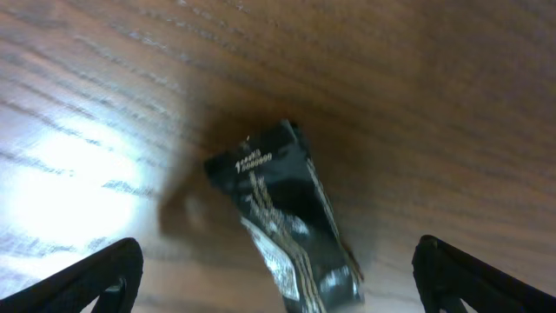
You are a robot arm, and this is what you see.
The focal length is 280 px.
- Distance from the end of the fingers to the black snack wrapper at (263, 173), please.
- The gap is 30 mm.
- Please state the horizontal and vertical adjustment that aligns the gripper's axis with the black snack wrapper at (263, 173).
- You'd move 3 mm to the left and 29 mm up.
